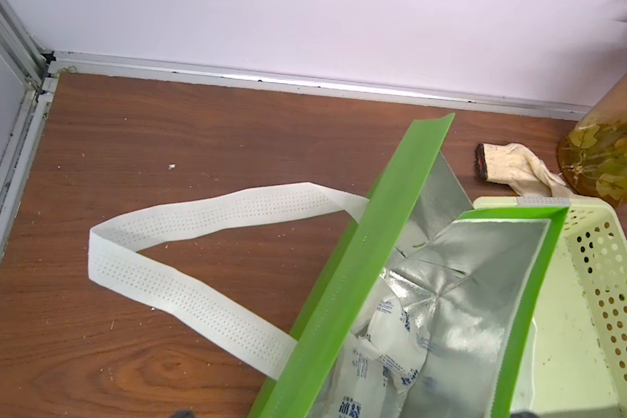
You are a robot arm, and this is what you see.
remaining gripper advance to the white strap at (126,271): 4.3 inches.
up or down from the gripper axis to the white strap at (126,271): Down.
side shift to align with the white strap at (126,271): Left by 5.0 inches.
